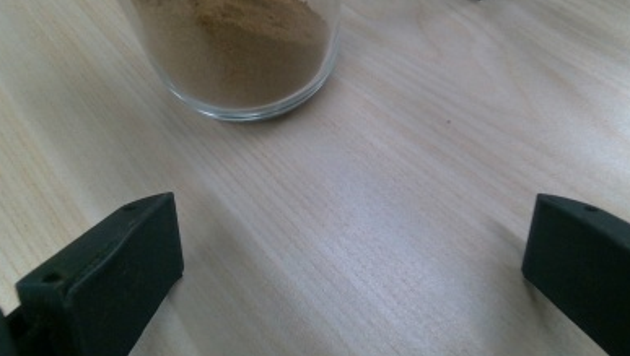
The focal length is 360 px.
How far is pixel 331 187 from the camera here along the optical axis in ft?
0.478

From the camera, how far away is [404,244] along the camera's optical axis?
0.439ft

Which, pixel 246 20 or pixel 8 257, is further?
pixel 8 257

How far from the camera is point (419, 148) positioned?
0.153m

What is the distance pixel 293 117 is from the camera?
0.162m

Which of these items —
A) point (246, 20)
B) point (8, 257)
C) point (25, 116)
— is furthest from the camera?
point (25, 116)

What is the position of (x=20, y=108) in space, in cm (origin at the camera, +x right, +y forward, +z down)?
(-13.9, 16.8, -3.3)

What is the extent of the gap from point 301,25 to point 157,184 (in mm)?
87

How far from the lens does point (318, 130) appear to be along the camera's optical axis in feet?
0.521

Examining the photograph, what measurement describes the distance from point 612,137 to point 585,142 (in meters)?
0.013

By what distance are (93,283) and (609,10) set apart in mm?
266

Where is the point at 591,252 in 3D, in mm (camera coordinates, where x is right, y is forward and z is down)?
(60, 74, 16)

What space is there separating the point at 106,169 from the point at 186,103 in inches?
1.75

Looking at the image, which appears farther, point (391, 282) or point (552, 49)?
point (552, 49)

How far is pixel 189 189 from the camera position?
0.147m

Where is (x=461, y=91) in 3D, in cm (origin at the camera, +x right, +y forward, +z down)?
(7.0, 16.8, -4.1)

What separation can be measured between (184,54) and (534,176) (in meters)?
0.145

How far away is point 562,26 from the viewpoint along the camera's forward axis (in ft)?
0.617

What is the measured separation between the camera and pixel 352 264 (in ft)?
0.429

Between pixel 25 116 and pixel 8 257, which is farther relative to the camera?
pixel 25 116

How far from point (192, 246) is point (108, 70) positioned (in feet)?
0.353

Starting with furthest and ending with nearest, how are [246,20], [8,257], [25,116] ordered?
[25,116] → [8,257] → [246,20]

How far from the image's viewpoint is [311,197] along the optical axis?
14.4cm
